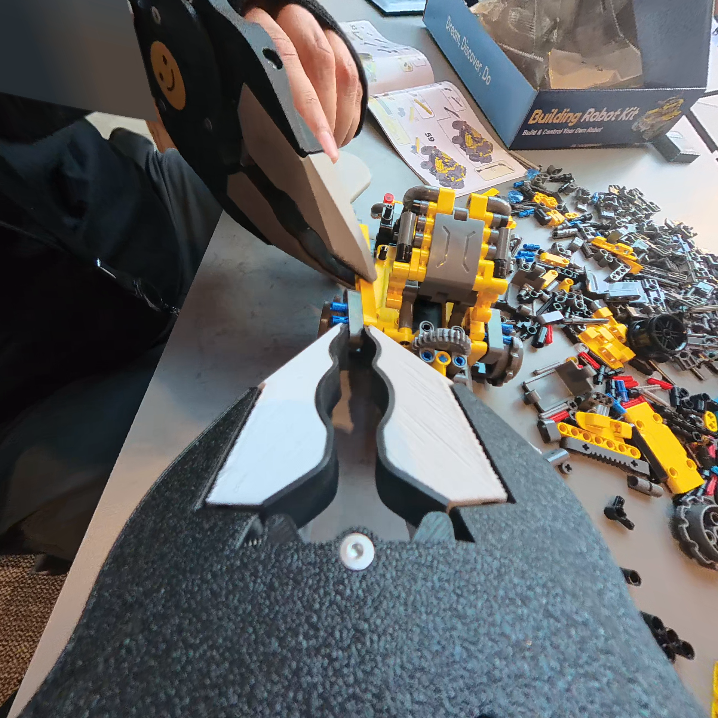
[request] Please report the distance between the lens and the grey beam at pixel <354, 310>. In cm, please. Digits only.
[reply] 15
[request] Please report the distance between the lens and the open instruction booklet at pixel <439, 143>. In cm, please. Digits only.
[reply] 33
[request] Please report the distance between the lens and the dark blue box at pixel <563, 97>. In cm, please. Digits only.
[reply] 31
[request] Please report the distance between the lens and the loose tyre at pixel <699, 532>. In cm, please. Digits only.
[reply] 17
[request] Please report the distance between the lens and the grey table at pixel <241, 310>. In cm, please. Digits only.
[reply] 21
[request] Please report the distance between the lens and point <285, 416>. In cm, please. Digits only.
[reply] 8
